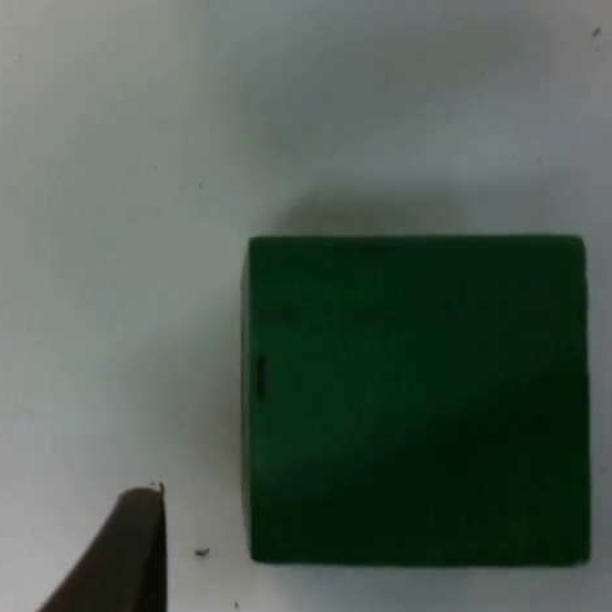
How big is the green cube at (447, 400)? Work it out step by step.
True size ≈ 5.0 cm
Edges: (243, 402), (587, 400)
Apparent size = √((587 - 243)² + (402 - 400)²) = 344 px
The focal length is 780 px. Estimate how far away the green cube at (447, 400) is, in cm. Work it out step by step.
Depth = focal length × true size / apparent size = 780 × 5.0 / 344 = 11.3 cm
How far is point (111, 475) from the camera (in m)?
0.16
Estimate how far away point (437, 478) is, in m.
0.12
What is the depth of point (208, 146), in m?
0.17
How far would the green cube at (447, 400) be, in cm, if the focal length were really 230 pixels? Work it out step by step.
Depth = focal length × true size / apparent size = 230 × 5.0 / 344 = 3.3 cm
